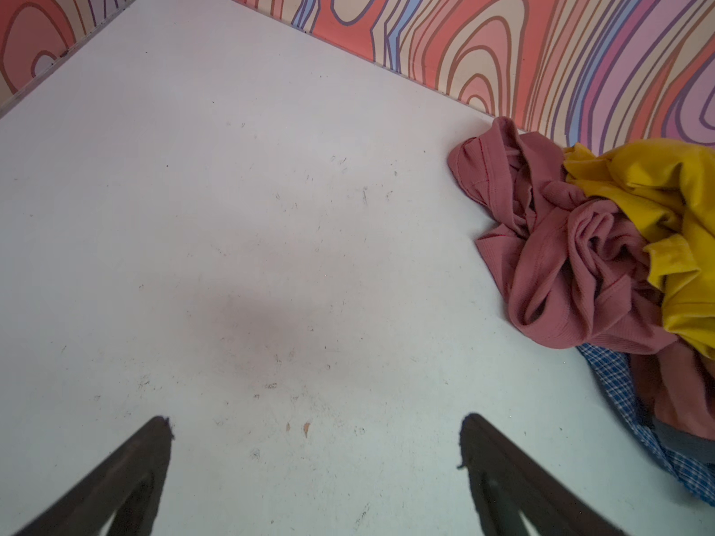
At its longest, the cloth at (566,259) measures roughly 254 mm.
